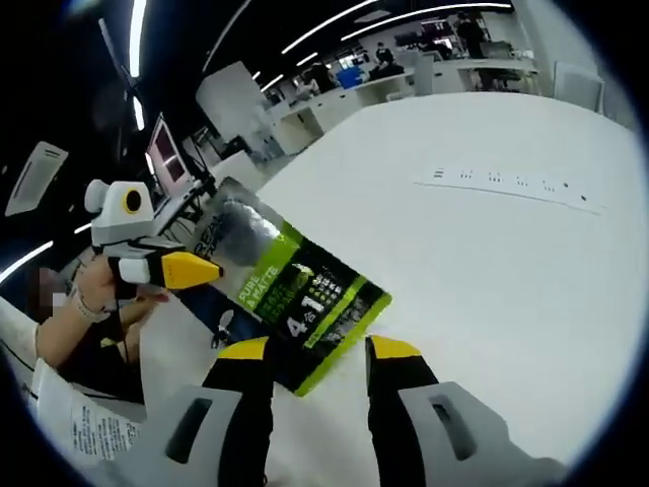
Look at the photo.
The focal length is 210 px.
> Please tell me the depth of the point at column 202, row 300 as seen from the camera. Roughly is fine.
16 centimeters
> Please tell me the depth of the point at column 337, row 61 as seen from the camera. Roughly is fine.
395 centimeters
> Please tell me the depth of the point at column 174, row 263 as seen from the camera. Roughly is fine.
14 centimeters
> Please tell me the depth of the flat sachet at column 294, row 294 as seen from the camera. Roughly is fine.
15 centimeters
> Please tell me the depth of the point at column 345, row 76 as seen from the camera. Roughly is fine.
190 centimeters
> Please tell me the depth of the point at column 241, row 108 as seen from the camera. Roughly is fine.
344 centimeters
